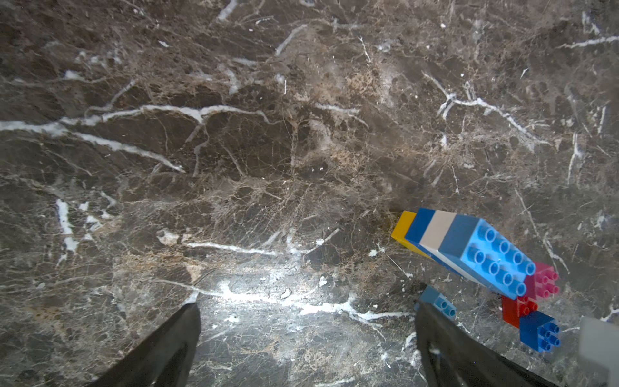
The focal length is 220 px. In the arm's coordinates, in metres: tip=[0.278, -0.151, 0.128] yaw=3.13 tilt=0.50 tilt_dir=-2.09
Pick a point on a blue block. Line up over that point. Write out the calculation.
Blue block: pixel (540, 328)
Spot straight below the gripper: (275, 245)
Offset right in the picture ≈ 0.315 m
Offset up in the picture ≈ -0.110 m
Picture right, in the arm's axes = (cos(yaw), sin(yaw)) = (cos(3.13), sin(3.13)) = (-1.000, 0.012)
Picture up, in the arm's axes = (-sin(yaw), cos(yaw)) = (-0.012, -1.000)
Move = offset right · picture right + offset up · picture up = 0.315 · (-1.000, 0.012) + (-0.110) · (-0.012, -1.000) = (-0.314, 0.114) m
Goal = tip + move = (0.278, -0.151) + (-0.314, 0.114) = (-0.036, -0.037) m
Length of the move = √((-0.314)² + 0.114²) = 0.334 m
Lined up already (within 0.02 m)? 0.334 ≥ 0.02, so no
